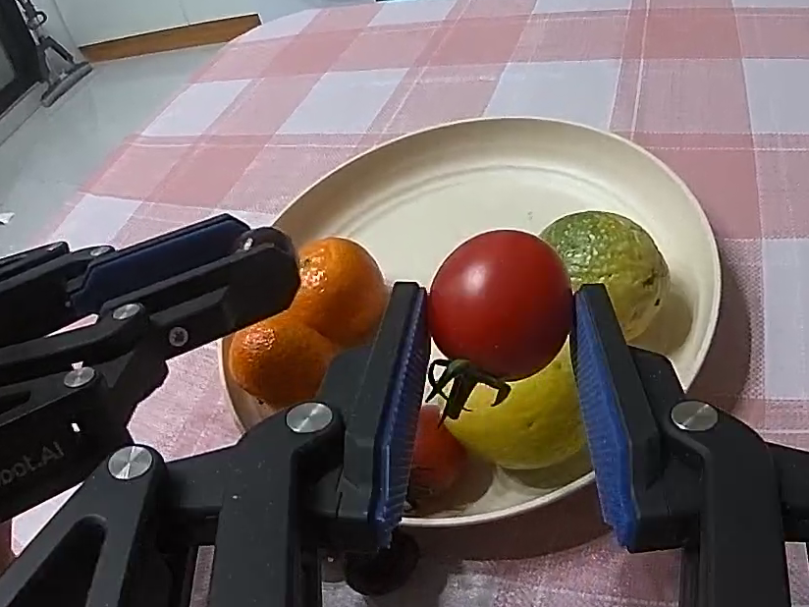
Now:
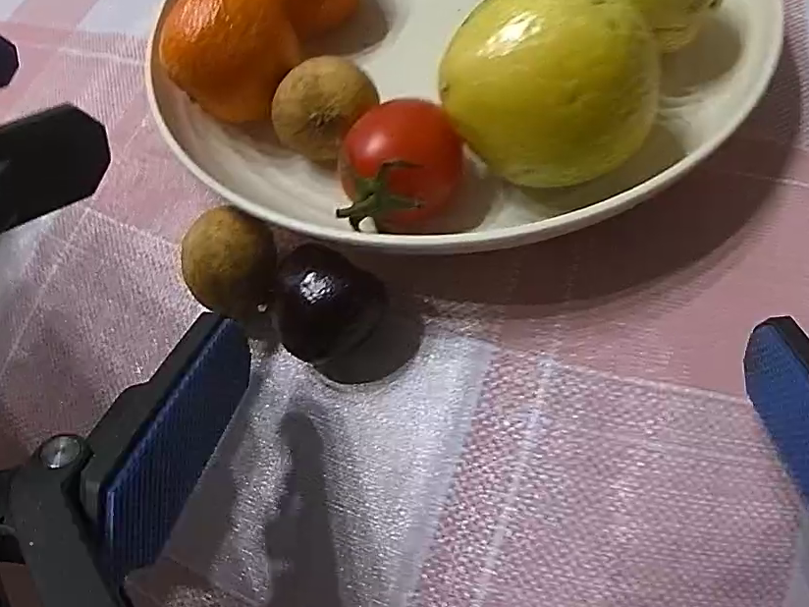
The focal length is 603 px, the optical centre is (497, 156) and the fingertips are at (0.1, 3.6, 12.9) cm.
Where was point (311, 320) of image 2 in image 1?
[367, 565]
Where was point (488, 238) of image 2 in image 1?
[487, 517]
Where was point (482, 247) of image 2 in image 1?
[484, 521]
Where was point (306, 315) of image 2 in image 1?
[363, 563]
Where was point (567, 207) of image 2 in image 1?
[541, 489]
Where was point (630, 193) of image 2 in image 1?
[585, 477]
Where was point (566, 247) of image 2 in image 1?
[550, 507]
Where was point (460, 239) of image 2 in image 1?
[468, 519]
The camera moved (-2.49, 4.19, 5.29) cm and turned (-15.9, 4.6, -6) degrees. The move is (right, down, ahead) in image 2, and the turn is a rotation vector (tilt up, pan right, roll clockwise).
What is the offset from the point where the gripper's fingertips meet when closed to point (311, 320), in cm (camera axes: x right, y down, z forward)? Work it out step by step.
Match in image 1: (367, 565)
Lens distortion: too large to triangulate
Depth ≈ 12.9 cm
Right of the camera ≈ -4.2 cm
Down from the camera ≈ 3.7 cm
From the fingertips = (right, down, depth) - fingertips = (-4.2, 3.7, 12.9) - (0.1, 3.6, 12.9) = (-4.3, 0.1, 0.0) cm
Between the fingers? maybe
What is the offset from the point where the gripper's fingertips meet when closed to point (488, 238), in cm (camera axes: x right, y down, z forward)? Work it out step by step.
Match in image 1: (487, 517)
Lens distortion: too large to triangulate
Depth ≈ 12.6 cm
Right of the camera = (x - centre x) * depth / focal length = (488 - 497) * 12.6 / 603 = -0.2 cm
Down from the camera = (y - centre y) * depth / focal length = (238 - 156) * 12.6 / 603 = 1.7 cm
From the fingertips = (right, down, depth) - fingertips = (-0.2, 1.7, 12.6) - (0.1, 3.6, 12.9) = (-0.3, -1.9, -0.3) cm
Between the fingers? no
